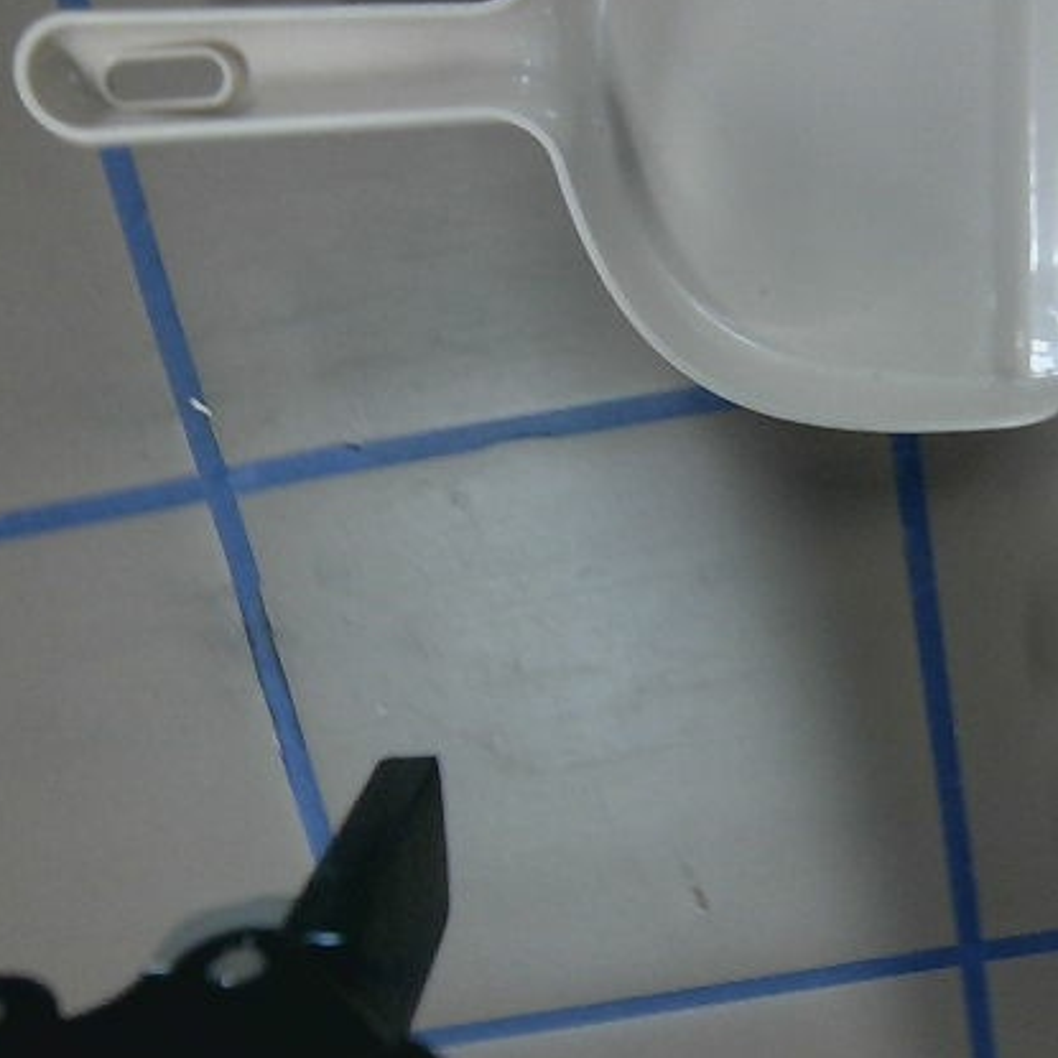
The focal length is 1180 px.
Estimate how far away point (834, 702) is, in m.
0.431
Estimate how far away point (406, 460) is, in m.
0.414
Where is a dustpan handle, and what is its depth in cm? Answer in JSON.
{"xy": [108, 75], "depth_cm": 35.2}
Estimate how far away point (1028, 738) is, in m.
0.434
